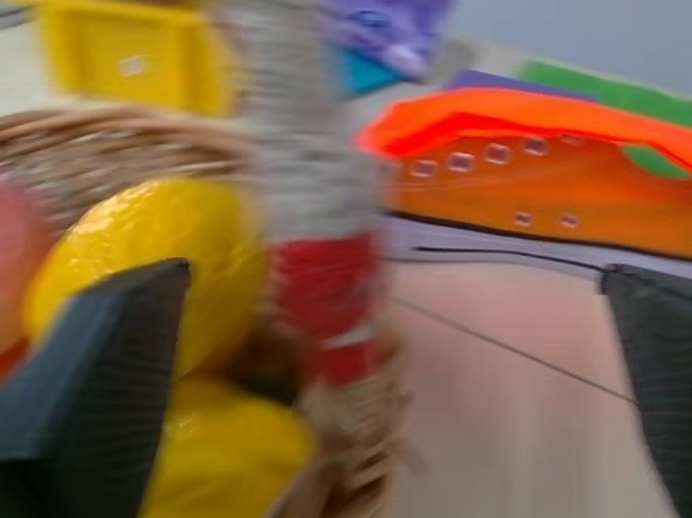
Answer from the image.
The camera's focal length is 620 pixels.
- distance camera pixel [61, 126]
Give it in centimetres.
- About 21.0 centimetres.
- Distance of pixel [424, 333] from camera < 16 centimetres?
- Nope.
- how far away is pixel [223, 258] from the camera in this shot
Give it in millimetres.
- About 167 millimetres.
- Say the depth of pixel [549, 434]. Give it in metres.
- About 0.256 metres.
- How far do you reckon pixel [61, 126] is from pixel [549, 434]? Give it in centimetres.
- About 22.1 centimetres.
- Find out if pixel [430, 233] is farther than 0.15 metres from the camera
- Yep.
